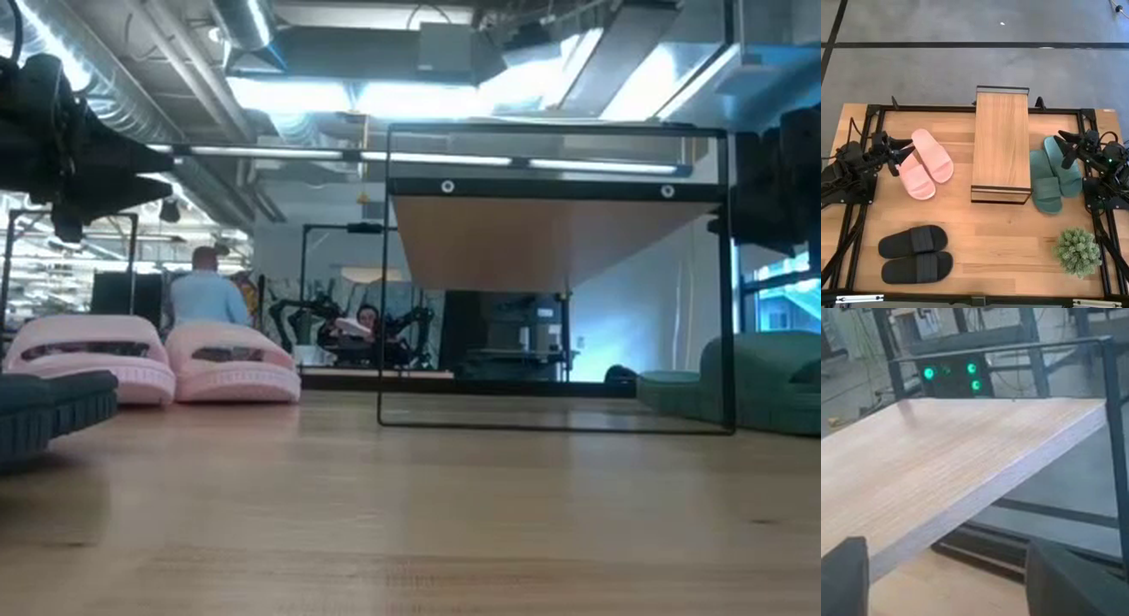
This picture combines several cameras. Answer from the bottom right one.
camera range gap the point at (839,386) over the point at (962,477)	4.9 meters.
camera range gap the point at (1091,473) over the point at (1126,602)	2.5 meters.
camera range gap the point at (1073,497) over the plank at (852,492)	2.1 meters.
